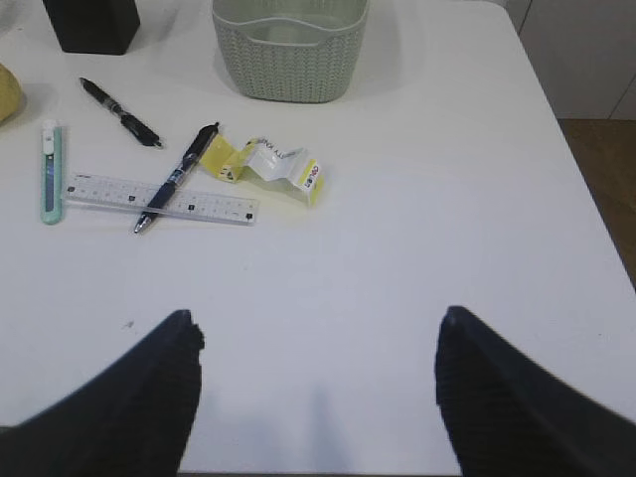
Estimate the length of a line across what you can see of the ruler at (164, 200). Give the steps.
True size ≈ 16.1 cm
Opposite edges: (64, 186), (256, 214)
Size in the image = √((256 − 64)² + (214 − 186)²) = 194 px
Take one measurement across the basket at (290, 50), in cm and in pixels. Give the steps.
True size ≈ 13.6 cm
Opposite edges: (222, 51), (359, 51)
Size in the image = 359 − 222 = 137 px
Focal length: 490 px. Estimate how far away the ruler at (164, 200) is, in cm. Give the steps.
Distance = focal length × true size / size in the image = 490 × 16.1 / 194 = 40.7 cm
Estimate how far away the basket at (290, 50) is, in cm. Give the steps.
Distance = focal length × true size / size in the image = 490 × 13.6 / 137 = 48.6 cm
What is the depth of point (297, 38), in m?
0.458
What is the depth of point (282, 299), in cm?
37.8
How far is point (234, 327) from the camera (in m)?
0.362
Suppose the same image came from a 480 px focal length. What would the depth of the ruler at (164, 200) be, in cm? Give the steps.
Distance = focal length × true size / size in the image = 480 × 16.1 / 194 = 39.8 cm
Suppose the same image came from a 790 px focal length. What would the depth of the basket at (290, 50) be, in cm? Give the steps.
Distance = focal length × true size / size in the image = 790 × 13.6 / 137 = 78.4 cm
